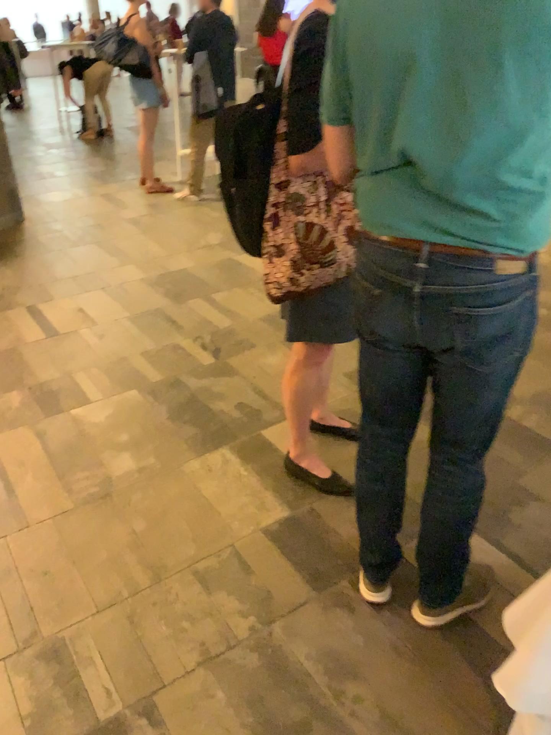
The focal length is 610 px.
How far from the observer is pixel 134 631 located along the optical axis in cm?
161

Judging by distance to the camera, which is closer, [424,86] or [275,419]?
[424,86]

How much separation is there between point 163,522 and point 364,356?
925 mm

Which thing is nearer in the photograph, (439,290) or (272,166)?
(439,290)

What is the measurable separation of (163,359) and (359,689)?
68.9 inches

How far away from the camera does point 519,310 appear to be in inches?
44.3

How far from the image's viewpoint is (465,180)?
1.07m

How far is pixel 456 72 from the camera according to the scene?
38.8 inches

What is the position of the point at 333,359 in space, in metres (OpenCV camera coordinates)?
(0.21, 0.00, 2.18)

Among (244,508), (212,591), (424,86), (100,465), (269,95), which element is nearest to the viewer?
(424,86)

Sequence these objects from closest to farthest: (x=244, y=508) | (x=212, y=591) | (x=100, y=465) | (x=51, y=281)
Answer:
(x=212, y=591), (x=244, y=508), (x=100, y=465), (x=51, y=281)

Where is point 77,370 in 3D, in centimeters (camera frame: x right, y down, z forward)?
(-90, 5, 278)

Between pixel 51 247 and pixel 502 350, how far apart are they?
3.76 m

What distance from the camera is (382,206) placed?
1.18 m

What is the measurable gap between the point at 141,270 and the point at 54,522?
2.17 meters

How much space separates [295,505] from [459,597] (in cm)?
60

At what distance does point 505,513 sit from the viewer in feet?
6.41

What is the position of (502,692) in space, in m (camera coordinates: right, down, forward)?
(0.44, 0.63, 1.17)

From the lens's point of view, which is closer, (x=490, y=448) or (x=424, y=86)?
(x=424, y=86)

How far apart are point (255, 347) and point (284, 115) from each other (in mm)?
1524

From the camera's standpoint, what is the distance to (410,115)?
107cm

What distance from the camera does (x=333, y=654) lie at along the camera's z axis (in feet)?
5.06

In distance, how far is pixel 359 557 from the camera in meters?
1.67
